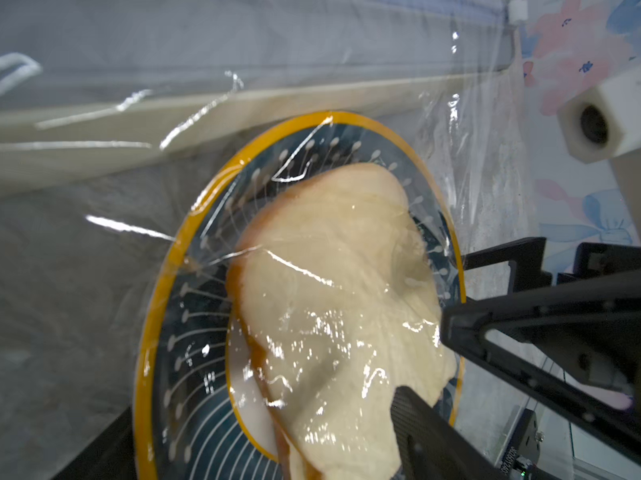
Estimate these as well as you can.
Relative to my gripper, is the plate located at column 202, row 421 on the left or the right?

left

